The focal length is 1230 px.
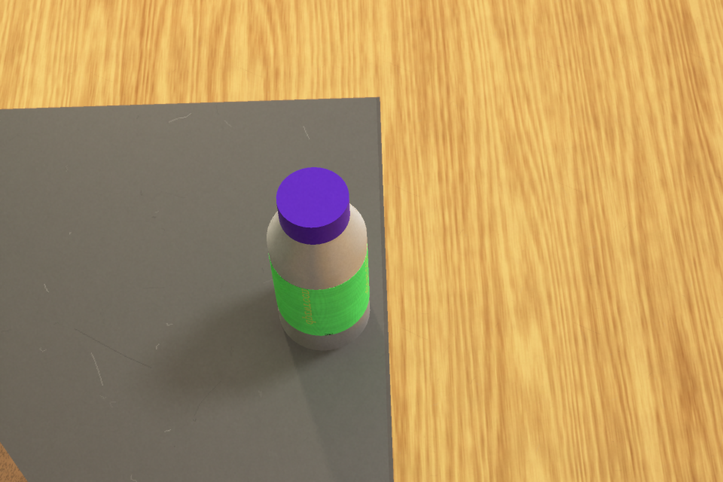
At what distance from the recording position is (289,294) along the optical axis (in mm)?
538

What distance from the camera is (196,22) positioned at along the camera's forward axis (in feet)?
5.526

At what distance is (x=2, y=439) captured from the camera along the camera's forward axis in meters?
0.555

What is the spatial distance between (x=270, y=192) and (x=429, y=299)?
0.835m

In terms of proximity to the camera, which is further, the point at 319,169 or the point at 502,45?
the point at 502,45

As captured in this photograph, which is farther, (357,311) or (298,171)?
(357,311)

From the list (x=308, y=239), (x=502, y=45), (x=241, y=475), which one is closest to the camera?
(x=308, y=239)

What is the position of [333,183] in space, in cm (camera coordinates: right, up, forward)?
(-1.2, 2.4, 50.8)

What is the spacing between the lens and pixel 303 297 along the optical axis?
21.00 inches

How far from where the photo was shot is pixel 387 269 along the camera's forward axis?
1467 mm

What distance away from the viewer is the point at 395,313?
1.434 meters

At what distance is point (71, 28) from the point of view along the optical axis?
1.684 meters

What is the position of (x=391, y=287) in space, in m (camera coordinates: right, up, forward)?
(0.035, -0.055, 1.453)

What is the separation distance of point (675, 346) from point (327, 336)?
92.2 centimetres

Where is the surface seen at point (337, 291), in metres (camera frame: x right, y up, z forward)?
(-0.011, -0.022, 0.531)

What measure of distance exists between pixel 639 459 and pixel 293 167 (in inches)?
32.41

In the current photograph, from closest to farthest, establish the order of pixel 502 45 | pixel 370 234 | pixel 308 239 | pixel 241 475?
pixel 308 239 → pixel 241 475 → pixel 370 234 → pixel 502 45

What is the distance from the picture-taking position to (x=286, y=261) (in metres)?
0.518

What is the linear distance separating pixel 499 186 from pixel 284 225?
1041 mm

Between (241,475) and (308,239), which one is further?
(241,475)

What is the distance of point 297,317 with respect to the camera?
553 mm

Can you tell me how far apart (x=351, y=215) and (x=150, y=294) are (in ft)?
0.419

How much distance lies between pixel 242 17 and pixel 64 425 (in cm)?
119.5
